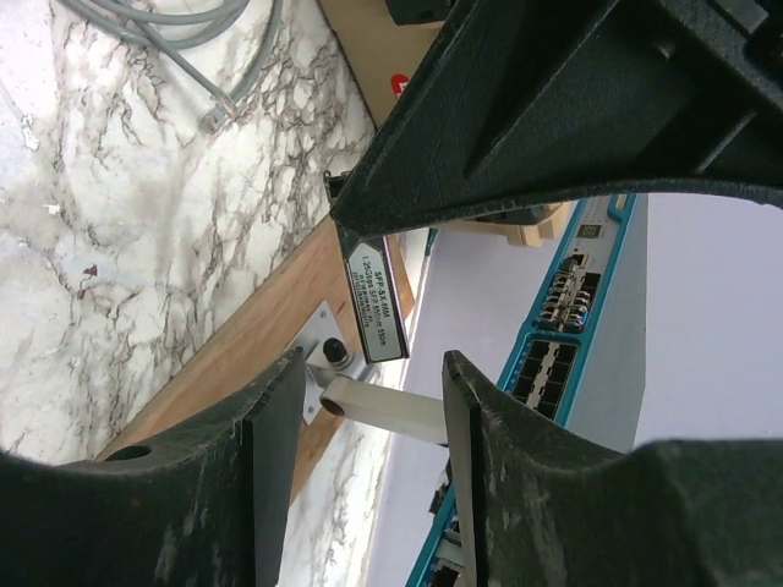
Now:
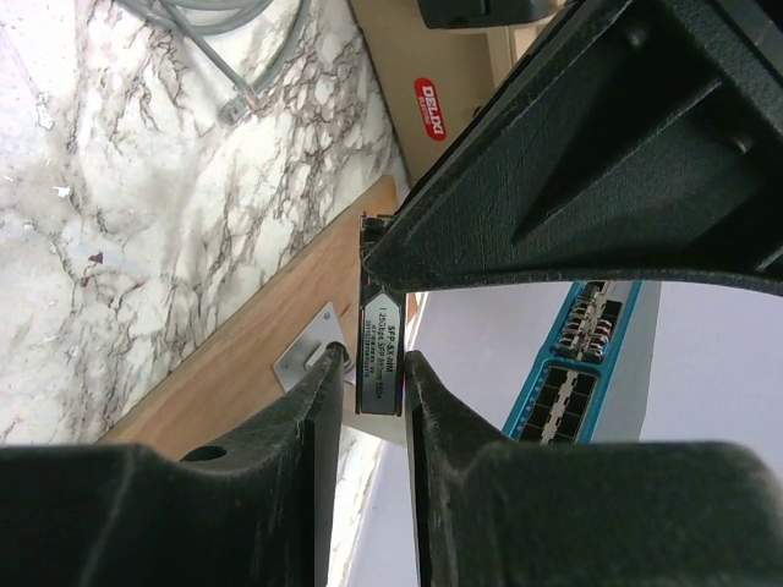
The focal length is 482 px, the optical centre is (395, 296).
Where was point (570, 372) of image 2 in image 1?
[552, 343]
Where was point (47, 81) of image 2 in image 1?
[29, 104]
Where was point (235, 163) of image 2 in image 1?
[219, 170]
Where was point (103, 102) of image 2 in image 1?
[85, 120]
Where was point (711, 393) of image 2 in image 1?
[710, 362]
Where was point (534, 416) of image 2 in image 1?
[518, 387]
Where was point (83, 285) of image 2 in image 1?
[80, 298]
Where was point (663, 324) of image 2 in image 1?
[658, 298]
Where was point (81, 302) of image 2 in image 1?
[79, 314]
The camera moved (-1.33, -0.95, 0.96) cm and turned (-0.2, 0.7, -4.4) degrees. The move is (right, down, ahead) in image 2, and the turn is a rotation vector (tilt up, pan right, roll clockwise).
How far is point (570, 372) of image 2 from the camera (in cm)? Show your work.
In image 1: (552, 343)
Lens distortion: small
With the camera's turn undone = (552, 343) rotated by (0.2, -0.7, 4.4) degrees = (541, 353)
Parallax in x = 541 - 570 = -29 px
Pixels from centre = 541 - 395 = 146 px
Depth = (focal length * move right - pixels from centre * move ahead) / parallax = (482 * (-1.33) - 146 * 0.96) / (-29) = (-641.06 - 140.16) / (-29) = -781.22 / (-29) = 26.9 cm
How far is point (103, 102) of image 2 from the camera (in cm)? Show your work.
In image 1: (85, 120)
Lens distortion: small
With the camera's turn undone = (85, 120) rotated by (0.2, -0.7, 4.4) degrees = (91, 93)
Parallax in x = 91 - 103 = -12 px
Pixels from centre = 91 - 395 = -304 px
Depth = (focal length * move right - pixels from centre * move ahead) / parallax = (482 * (-1.33) - (-304) * 0.96) / (-12) = (-641.06 - (-291.84)) / (-12) = -349.22 / (-12) = 29.1 cm
